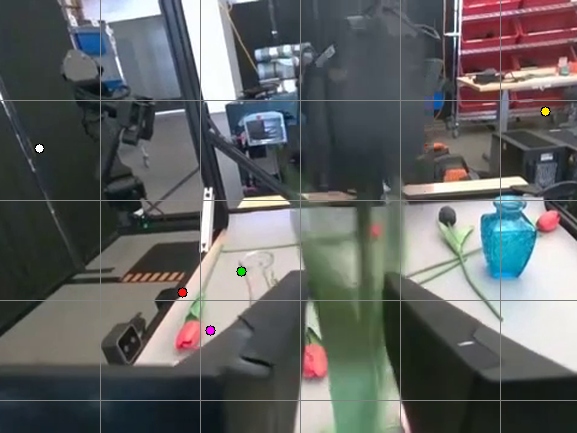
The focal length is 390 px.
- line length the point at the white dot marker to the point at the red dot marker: 2.24 meters
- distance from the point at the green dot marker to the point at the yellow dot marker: 4.08 meters
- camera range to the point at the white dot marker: 2.44 meters
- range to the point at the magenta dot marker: 0.61 meters
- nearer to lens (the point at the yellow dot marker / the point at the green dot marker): the point at the green dot marker
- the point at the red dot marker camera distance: 0.71 meters
